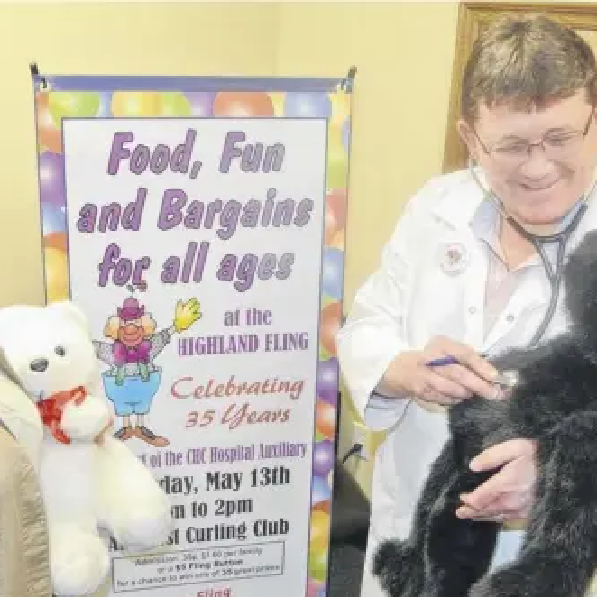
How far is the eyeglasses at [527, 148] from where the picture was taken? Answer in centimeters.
164 cm
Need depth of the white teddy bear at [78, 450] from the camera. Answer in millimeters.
1905 mm
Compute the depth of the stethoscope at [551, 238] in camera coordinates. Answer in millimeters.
1700 mm
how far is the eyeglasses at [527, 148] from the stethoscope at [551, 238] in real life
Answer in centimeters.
13 cm
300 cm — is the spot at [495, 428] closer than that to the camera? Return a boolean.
True
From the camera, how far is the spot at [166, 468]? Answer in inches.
92 in
